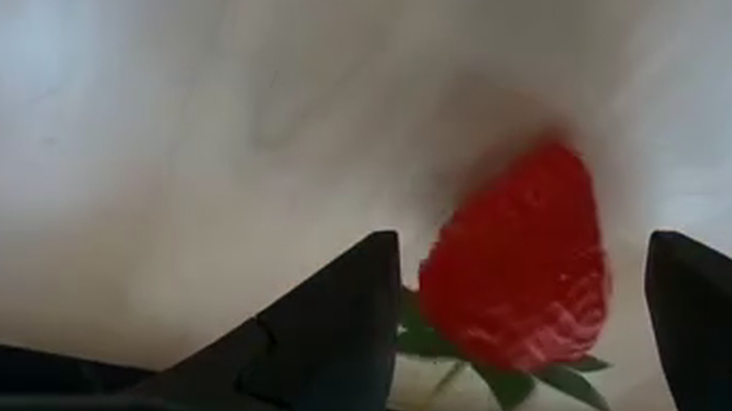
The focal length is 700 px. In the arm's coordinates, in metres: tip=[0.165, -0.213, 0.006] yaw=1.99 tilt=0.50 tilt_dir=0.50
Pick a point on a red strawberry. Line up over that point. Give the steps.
Red strawberry: pixel (516, 255)
Going straight down, the gripper lands at: (504, 240)
Gap right in the image ~ 0.003 m
Gap up in the image ~ -0.003 m
Image right, in the arm's axes = (cos(yaw), sin(yaw)) = (cos(1.99), sin(1.99)) = (-0.407, 0.913)
Image up, in the arm's axes = (-sin(yaw), cos(yaw)) = (-0.913, -0.407)
Move = gap right * image right + gap up * image up = 0.003 * (-0.407, 0.913) + (-0.003) * (-0.913, -0.407) = (0.002, 0.004) m
New position = tip + move = (0.165, -0.213) + (0.002, 0.004) = (0.167, -0.209) m
Length of the move = sqrt(0.002**2 + 0.004**2) = 0.004 m
Lined up to begin with (within 0.02 m)? 0.004 < 0.02, so yes
